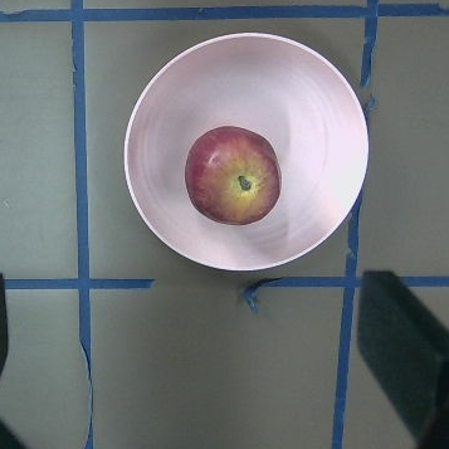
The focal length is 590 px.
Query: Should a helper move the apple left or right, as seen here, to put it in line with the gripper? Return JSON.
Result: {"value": "left"}
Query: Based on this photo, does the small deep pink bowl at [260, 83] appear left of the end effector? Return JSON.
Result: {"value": false}
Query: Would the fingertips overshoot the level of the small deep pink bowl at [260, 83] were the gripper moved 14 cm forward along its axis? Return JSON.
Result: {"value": false}
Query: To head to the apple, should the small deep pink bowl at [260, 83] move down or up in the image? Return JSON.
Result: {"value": "down"}
